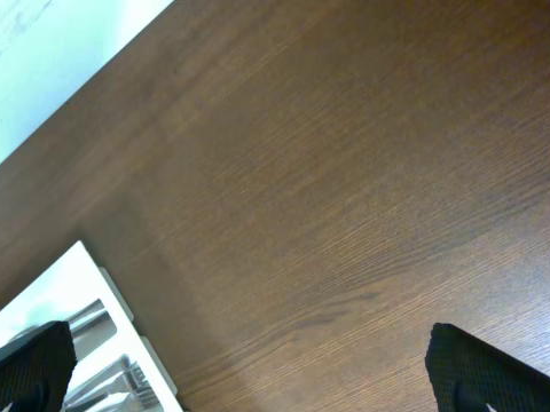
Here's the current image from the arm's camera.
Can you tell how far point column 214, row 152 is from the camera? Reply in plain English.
Roughly 43.3 centimetres from the viewpoint.
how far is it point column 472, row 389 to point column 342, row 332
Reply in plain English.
It comes to 32.6 centimetres.
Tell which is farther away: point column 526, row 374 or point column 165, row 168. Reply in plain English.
That would be point column 165, row 168.
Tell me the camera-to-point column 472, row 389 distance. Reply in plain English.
Roughly 8.0 centimetres from the viewpoint.
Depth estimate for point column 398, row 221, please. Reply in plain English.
Depth: 38.2 centimetres.
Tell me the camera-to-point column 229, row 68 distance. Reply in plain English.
Maybe 43.2 centimetres.
